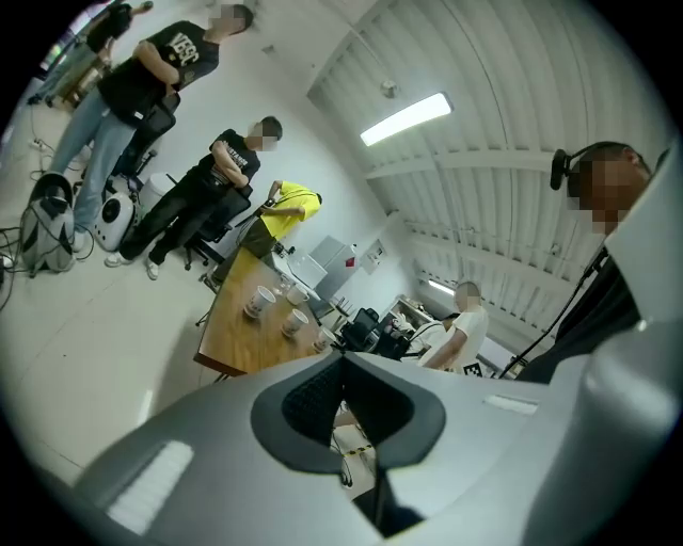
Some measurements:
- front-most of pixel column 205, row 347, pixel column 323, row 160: pixel column 205, row 347
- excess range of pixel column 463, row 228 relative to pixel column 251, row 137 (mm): 1133
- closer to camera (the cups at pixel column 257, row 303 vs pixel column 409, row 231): cups at pixel column 257, row 303
